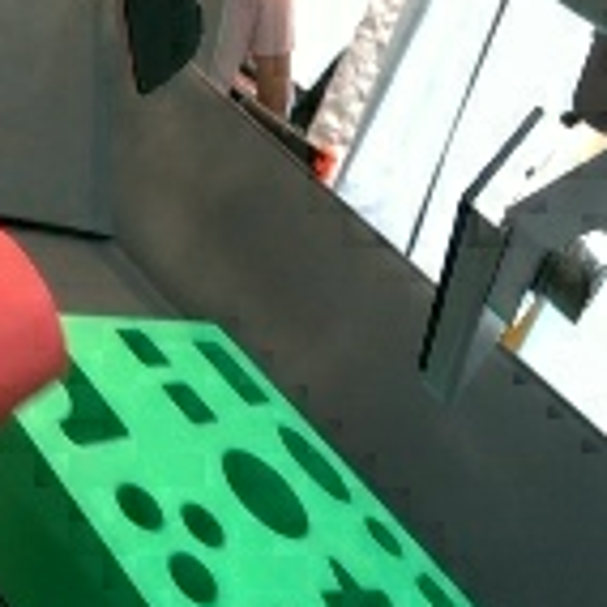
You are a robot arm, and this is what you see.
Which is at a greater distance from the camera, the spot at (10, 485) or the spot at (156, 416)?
The spot at (156, 416).

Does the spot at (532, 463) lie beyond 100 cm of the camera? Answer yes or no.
No.

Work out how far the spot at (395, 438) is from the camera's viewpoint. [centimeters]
About 54.7 cm.

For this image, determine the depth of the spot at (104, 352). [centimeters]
About 34.3 cm.

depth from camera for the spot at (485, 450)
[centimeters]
About 53.0 cm.

